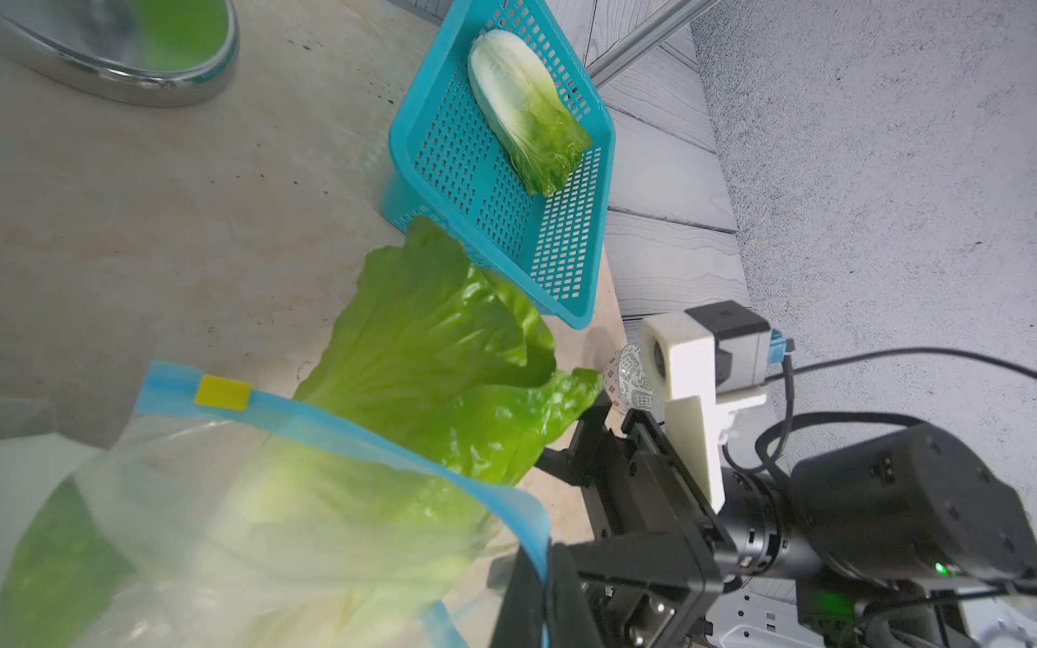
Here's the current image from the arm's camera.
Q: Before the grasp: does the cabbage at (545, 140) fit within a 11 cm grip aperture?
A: yes
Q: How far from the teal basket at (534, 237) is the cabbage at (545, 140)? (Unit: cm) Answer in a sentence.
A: The 3D distance between the cabbage at (545, 140) and the teal basket at (534, 237) comes to 11.2 cm.
